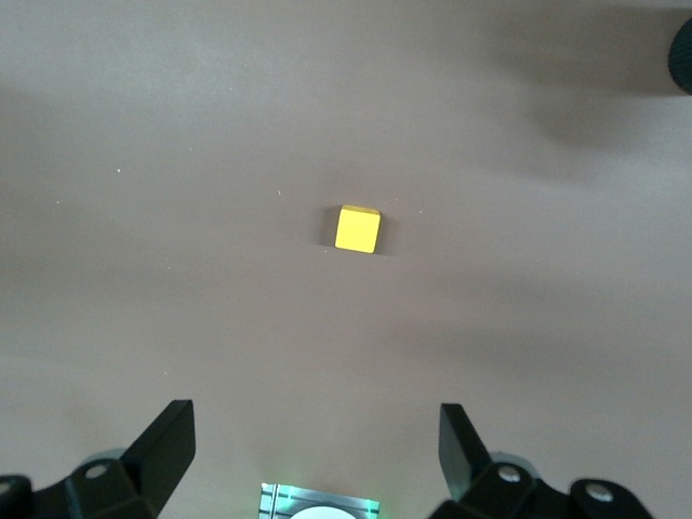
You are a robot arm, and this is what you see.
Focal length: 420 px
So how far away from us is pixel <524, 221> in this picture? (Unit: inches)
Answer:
22.2
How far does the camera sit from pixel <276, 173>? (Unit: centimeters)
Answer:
55.9
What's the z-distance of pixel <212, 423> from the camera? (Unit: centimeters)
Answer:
66.4
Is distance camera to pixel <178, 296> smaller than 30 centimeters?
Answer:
No
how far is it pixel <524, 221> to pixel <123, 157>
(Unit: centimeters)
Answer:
54.8
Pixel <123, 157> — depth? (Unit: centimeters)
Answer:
56.0
